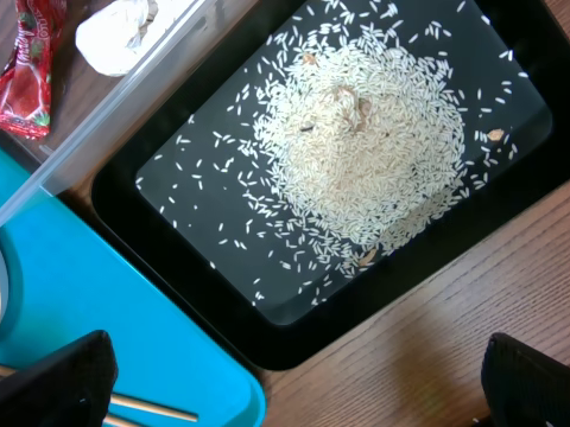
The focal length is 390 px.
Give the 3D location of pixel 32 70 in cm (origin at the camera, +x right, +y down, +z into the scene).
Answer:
(-15.5, -8.8, 23.9)

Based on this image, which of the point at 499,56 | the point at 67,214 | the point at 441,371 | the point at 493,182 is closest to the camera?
the point at 499,56

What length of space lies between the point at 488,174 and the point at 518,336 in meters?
0.137

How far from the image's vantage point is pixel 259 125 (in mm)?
260

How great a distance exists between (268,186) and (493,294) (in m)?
0.187

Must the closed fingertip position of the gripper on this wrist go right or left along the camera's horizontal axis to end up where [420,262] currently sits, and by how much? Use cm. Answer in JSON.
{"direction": "right", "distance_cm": 9.0}

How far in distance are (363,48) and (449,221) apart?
5.12 inches

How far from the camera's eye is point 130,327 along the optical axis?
0.325 m

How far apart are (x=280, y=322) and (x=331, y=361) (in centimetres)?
5.6

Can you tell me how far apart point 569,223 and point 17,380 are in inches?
12.30

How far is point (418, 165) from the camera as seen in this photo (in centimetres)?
25.7

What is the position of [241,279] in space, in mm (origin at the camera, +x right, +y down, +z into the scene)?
(-33, 51, 300)

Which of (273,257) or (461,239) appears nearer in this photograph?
(461,239)

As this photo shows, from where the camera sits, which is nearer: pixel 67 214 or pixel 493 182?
pixel 493 182

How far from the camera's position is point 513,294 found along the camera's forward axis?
11.15 inches

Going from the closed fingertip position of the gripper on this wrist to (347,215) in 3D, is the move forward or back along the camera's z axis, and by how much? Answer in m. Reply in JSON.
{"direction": "forward", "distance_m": 0.179}

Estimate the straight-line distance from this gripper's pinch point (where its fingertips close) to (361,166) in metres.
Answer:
0.185

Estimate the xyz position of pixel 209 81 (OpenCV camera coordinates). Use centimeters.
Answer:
(-4.8, -8.5, 24.9)

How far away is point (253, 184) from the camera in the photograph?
0.274 m

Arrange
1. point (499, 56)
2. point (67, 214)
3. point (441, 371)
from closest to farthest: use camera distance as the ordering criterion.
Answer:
point (499, 56) → point (67, 214) → point (441, 371)

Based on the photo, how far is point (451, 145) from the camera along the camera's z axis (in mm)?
251

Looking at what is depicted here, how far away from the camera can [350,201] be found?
27.0 centimetres

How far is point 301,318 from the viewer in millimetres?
306

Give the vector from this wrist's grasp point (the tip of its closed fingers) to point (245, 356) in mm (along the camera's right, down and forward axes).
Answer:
(-31, 68, 181)

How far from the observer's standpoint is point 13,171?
290 mm

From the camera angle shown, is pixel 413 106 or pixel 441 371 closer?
pixel 413 106

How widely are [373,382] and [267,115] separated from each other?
0.234 metres
